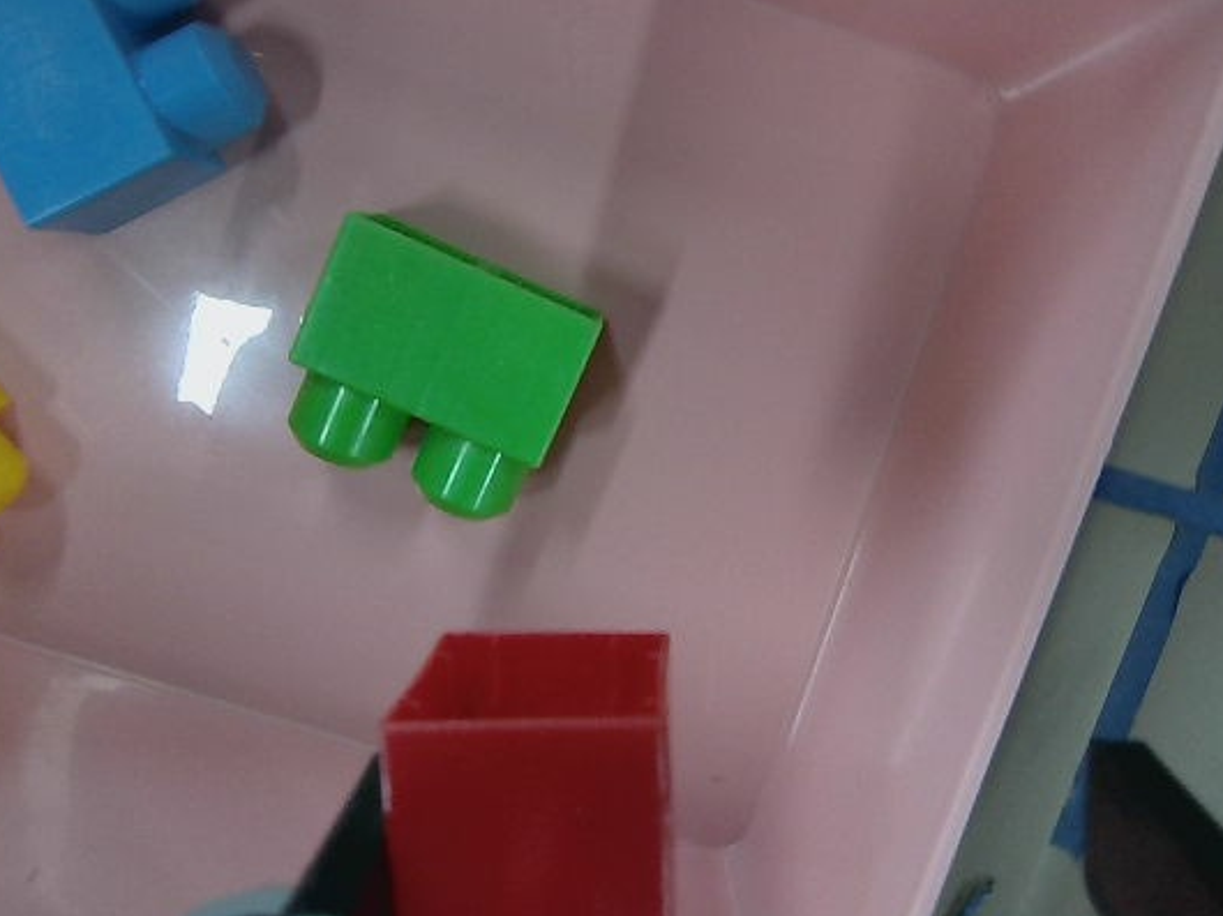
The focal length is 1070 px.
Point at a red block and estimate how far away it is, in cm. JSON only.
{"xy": [527, 741], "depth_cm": 12.0}
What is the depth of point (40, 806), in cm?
23.7
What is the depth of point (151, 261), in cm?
27.8
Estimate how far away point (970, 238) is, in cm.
27.8
